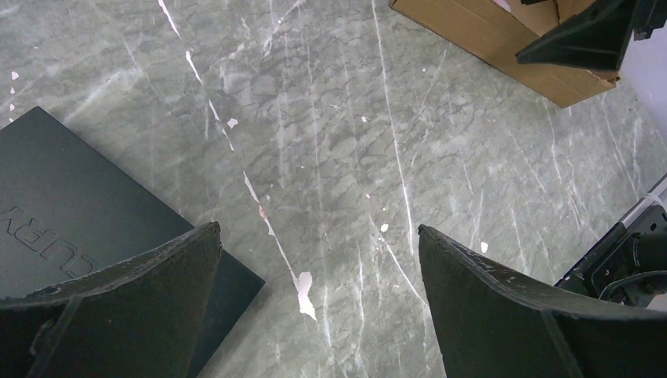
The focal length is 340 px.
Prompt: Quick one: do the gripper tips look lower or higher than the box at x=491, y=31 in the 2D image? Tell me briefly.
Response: The gripper tips are lower in the 2D image.

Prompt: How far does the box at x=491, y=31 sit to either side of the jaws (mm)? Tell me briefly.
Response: About 166 millimeters to the right.

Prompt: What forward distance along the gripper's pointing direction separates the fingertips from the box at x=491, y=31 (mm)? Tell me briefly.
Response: Around 264 millimeters to go.

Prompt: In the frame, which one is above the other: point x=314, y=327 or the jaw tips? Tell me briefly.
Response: The jaw tips appear above point x=314, y=327 in the frame.

